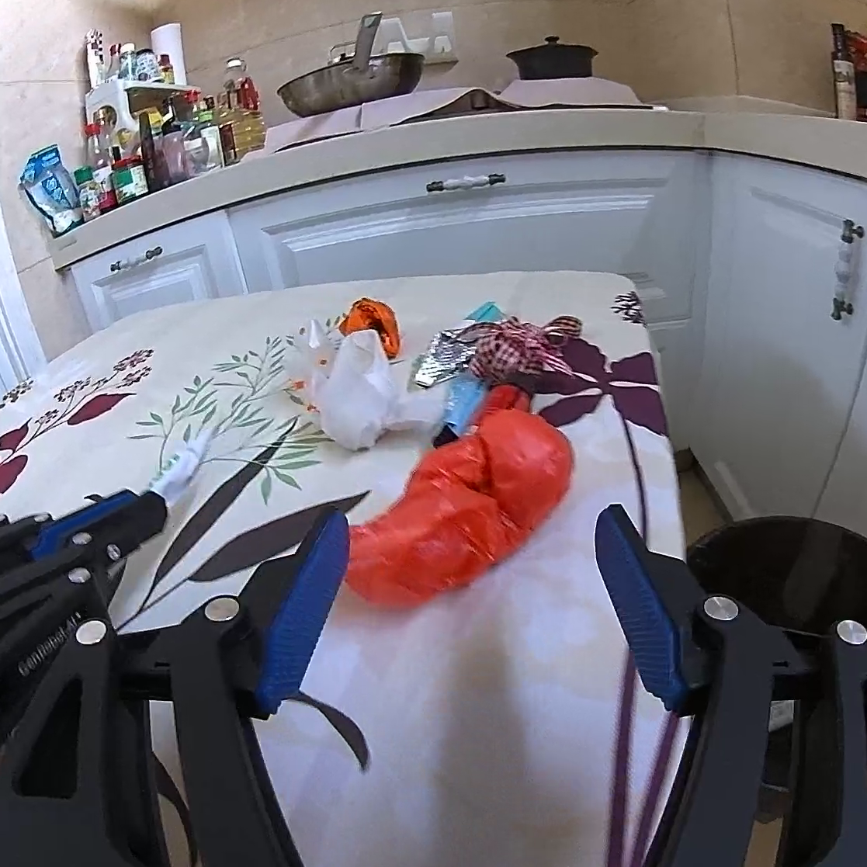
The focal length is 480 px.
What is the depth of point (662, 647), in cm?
7.2
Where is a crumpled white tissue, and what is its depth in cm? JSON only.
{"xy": [368, 391], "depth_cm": 22.5}
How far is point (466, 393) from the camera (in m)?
0.26
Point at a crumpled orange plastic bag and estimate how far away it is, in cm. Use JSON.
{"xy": [473, 508], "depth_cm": 14.9}
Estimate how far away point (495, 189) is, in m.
0.69
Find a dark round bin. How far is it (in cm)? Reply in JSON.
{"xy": [857, 610], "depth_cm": 30.6}
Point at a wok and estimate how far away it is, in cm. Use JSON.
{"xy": [348, 84], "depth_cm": 74.0}
